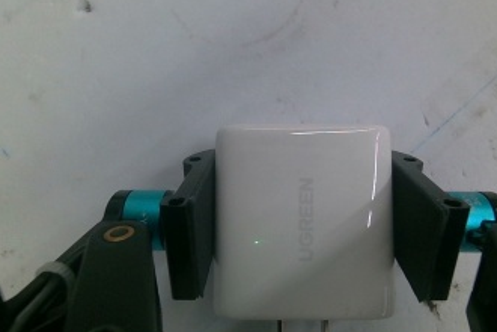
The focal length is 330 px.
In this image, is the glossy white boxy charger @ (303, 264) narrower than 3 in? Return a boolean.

true

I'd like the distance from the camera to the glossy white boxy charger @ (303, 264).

It's about 81 mm away.

